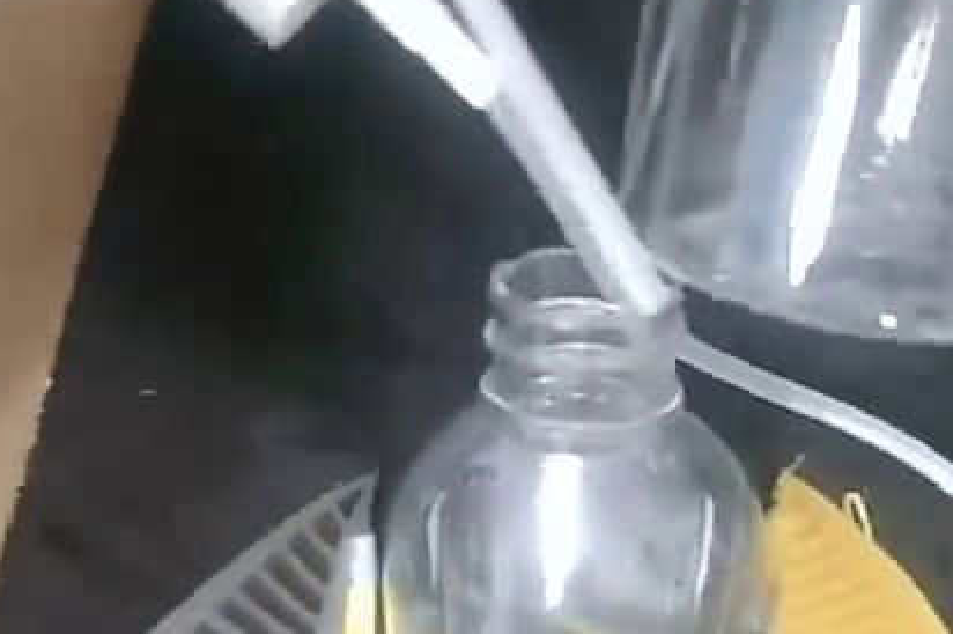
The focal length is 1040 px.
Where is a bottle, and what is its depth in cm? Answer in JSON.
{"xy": [577, 593], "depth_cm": 11.5}
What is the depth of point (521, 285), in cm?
11.9
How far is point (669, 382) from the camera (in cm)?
12.1
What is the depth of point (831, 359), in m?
0.157
